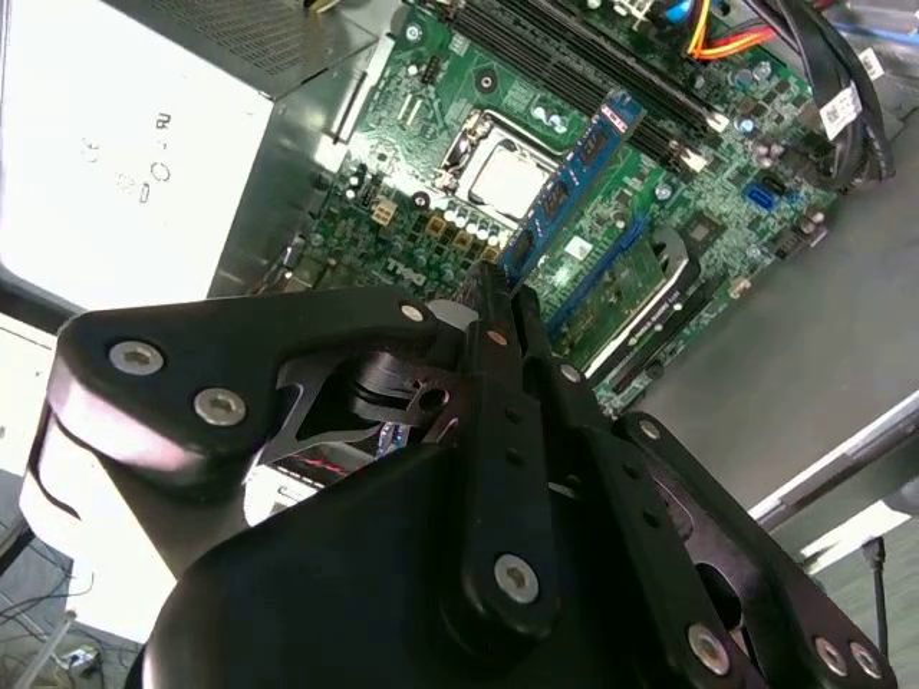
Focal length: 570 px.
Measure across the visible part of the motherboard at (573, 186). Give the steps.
True span ≈ 24.8 cm
Endpoints: (364, 104), (768, 263)
Span in the image = sqrt((768 - 364)^2 + (263 - 104)^2) = 434 px
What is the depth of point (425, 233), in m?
0.34
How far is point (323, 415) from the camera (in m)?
0.11
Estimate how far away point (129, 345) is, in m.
0.07
